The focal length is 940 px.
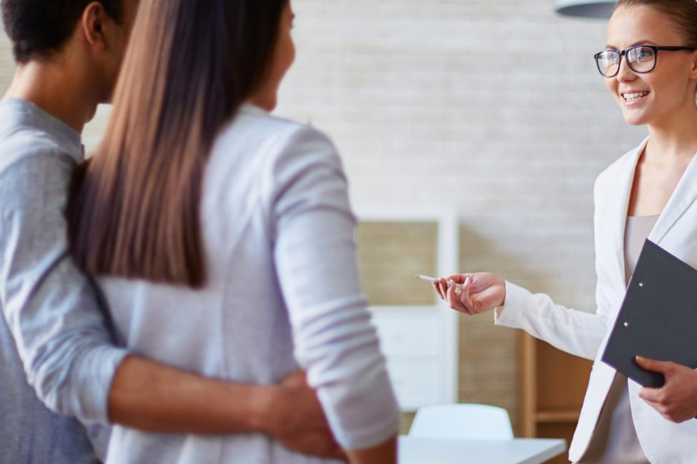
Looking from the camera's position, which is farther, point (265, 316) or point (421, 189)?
point (421, 189)

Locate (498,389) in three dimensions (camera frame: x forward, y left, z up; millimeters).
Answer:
(5143, -823, -862)

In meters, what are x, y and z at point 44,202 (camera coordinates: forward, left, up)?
(1.23, 0.39, 0.04)

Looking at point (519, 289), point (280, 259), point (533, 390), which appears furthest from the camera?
point (533, 390)

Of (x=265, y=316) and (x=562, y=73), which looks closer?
(x=265, y=316)

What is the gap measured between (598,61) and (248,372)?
1341 millimetres

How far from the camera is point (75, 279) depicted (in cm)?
119

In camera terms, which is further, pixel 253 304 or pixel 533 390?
pixel 533 390

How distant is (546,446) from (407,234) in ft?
6.39

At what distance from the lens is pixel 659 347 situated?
1711mm

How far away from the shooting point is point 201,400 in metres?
1.11

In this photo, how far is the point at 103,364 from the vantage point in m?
1.15

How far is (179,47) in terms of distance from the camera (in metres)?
1.16

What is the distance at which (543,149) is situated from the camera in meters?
5.16

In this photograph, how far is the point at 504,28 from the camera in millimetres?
5131

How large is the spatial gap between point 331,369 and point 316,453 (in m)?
0.13

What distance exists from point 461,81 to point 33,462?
4.08m

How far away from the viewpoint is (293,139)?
42.1 inches

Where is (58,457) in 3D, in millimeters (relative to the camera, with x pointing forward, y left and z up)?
(1388, 415, -324)

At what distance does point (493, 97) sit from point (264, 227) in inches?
167

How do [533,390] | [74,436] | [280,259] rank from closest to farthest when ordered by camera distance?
[280,259] < [74,436] < [533,390]

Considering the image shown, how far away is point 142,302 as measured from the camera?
1150 mm

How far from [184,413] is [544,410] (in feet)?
13.5
